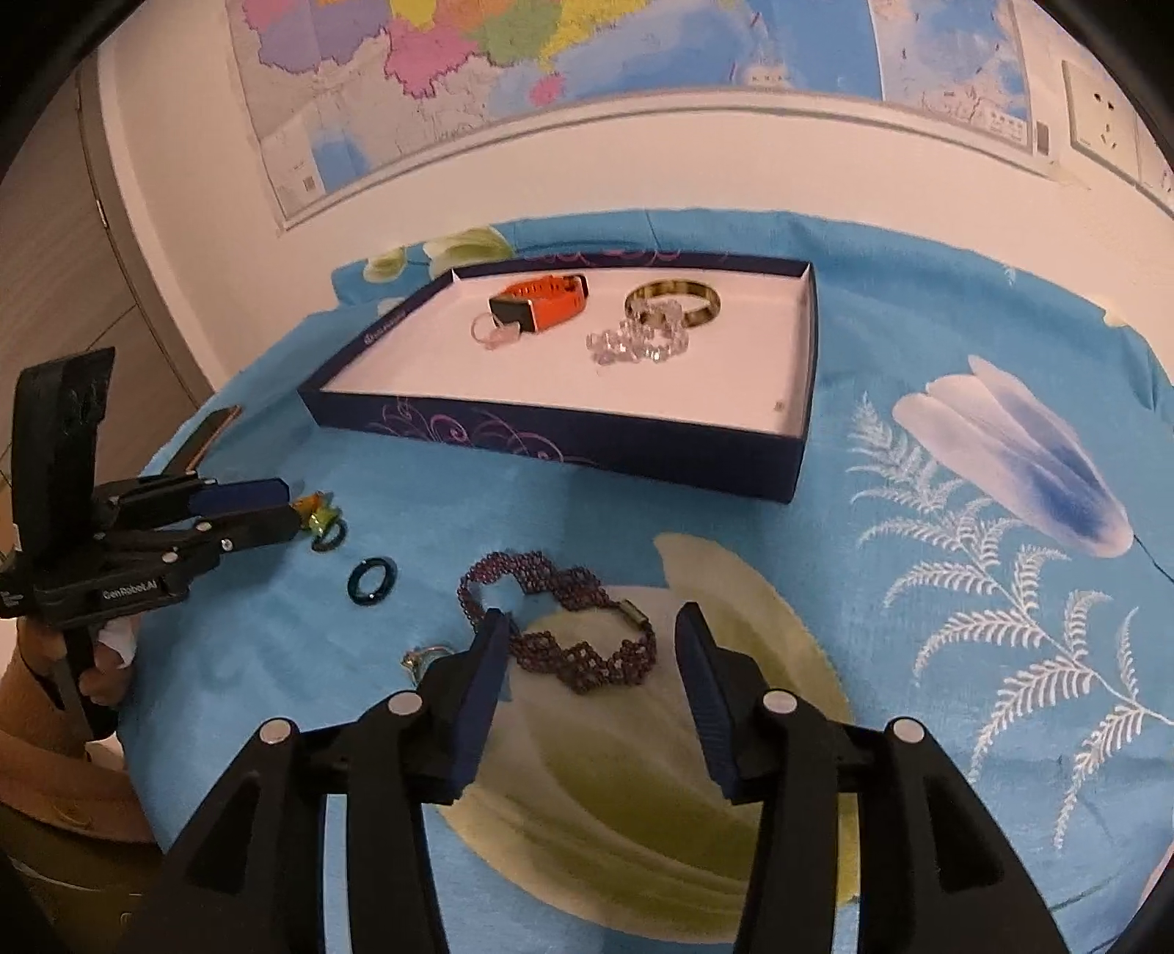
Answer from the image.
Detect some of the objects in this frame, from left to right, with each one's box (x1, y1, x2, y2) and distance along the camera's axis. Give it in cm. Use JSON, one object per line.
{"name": "shallow white box", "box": [300, 252, 817, 502], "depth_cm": 19.4}
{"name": "black ring", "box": [310, 516, 348, 553], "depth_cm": 18.9}
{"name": "dark red beaded bracelet", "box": [457, 552, 657, 694], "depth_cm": 13.1}
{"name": "orange smartwatch", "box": [489, 274, 588, 333], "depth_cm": 26.6}
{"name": "clear crystal bracelet", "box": [586, 299, 689, 365], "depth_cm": 23.9}
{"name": "gold ring", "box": [624, 280, 721, 328], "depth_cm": 24.7}

